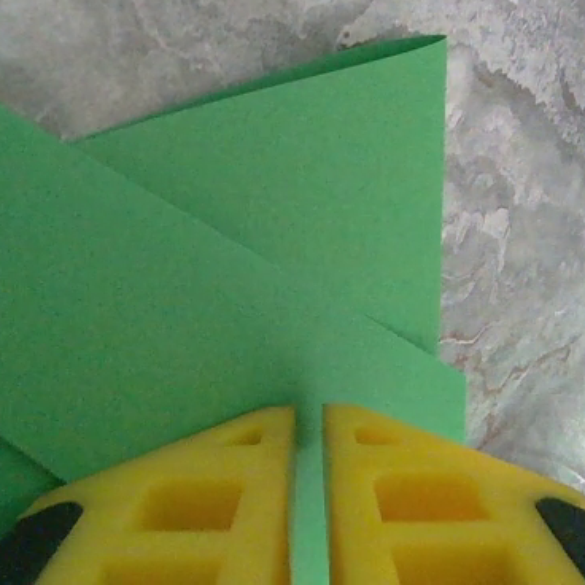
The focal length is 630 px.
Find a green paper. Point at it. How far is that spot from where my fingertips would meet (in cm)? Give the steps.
Where the fingertips would meet: at (304, 439), depth ≈ 9.3 cm
Green paper: at (67, 306), depth ≈ 5.8 cm
Forward = object depth − fingertip depth = 5.8 − 9.3 = -3.5 cm
Right of the fingertips ≈ -2.2 cm
Down from the fingertips ≈ -2.6 cm
Total distance = √(forward² + right² + down²) = √((-3.5)² + (-2.2)² + (-2.6)²) = 4.9 cm
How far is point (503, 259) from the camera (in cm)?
14.4
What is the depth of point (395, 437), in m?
0.077
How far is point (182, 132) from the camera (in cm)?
6.7
